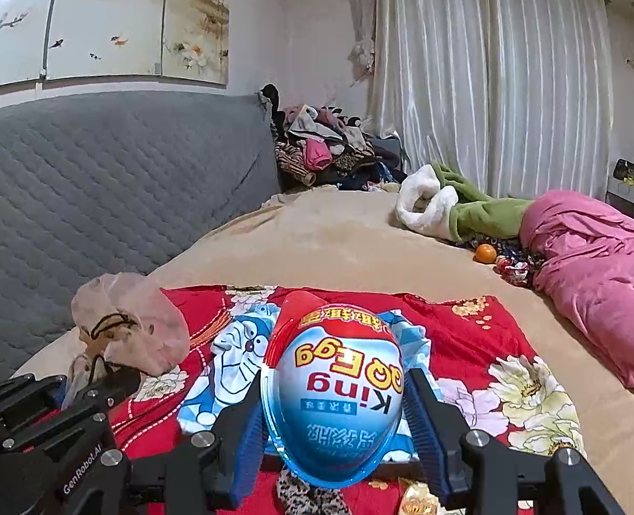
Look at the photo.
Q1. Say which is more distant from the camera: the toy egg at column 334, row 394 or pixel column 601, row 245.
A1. Pixel column 601, row 245

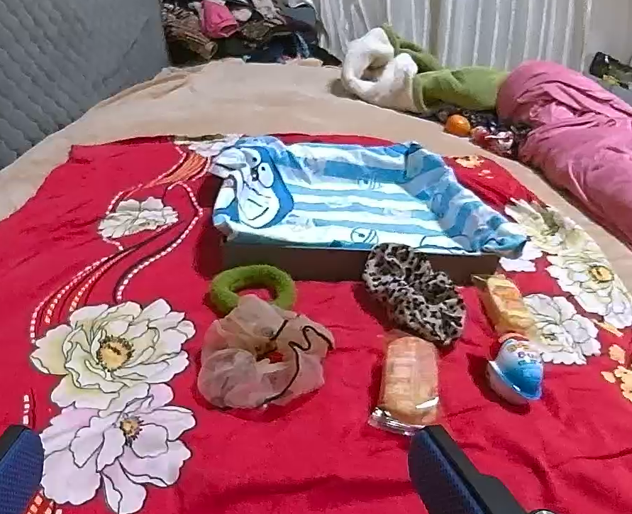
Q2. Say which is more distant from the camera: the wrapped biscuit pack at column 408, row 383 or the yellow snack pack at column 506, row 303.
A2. The yellow snack pack

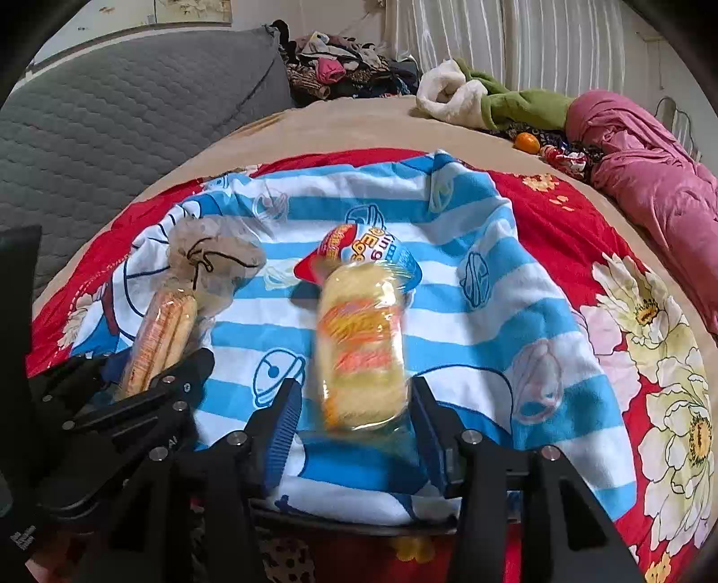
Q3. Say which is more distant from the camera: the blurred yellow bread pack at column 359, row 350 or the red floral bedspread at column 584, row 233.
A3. The red floral bedspread

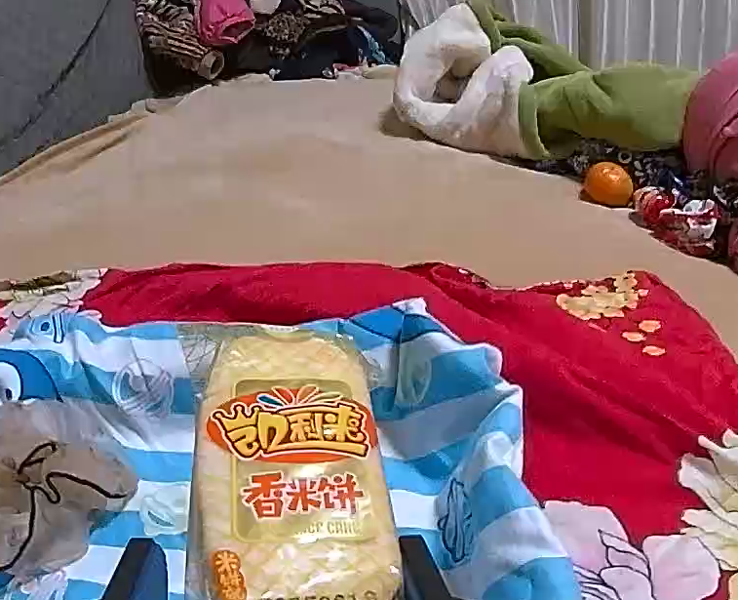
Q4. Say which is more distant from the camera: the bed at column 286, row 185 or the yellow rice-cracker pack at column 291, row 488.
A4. The bed

